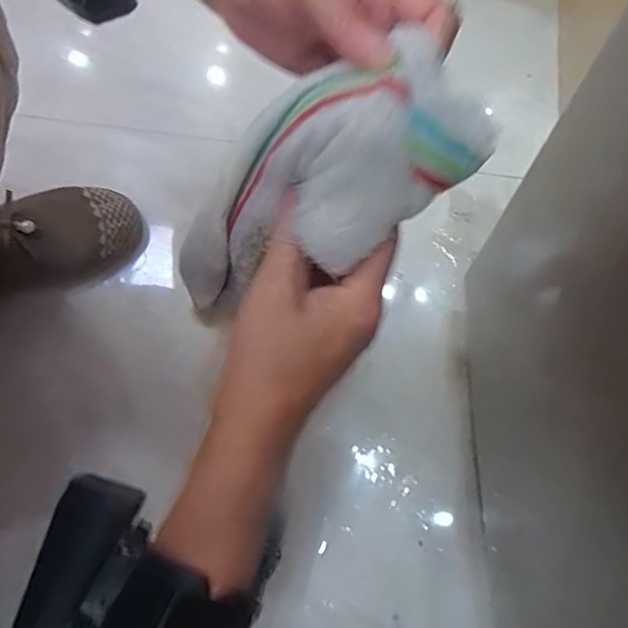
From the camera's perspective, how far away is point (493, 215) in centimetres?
57.8

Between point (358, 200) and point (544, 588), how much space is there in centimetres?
42.1

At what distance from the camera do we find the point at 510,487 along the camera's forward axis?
51.3 centimetres

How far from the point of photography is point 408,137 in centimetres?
23.5

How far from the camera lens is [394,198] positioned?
0.809 ft

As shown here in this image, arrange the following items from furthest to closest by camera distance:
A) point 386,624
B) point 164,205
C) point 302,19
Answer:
1. point 164,205
2. point 386,624
3. point 302,19

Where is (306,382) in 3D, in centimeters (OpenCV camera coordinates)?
(-0.2, 2.9, 25.4)

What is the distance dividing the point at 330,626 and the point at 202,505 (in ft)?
1.026

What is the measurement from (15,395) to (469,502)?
437 mm

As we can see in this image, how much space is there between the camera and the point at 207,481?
0.821ft

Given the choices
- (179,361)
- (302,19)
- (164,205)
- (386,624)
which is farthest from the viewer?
(164,205)

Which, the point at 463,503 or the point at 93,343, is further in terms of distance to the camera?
the point at 93,343

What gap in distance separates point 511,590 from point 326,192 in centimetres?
41.8

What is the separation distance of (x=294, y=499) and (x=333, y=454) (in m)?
0.050

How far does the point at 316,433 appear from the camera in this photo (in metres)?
0.548

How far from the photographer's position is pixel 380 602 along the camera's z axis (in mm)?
503

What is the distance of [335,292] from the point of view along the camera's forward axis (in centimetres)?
26.4

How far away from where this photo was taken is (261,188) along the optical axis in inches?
11.08

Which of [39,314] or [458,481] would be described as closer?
[458,481]

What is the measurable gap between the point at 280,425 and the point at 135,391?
34.3 cm

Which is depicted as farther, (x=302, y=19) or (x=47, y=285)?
(x=47, y=285)

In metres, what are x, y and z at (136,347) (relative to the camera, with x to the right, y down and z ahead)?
(-0.164, 0.029, 0.573)

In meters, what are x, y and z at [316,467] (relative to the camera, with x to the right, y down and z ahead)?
(0.005, 0.139, 0.541)
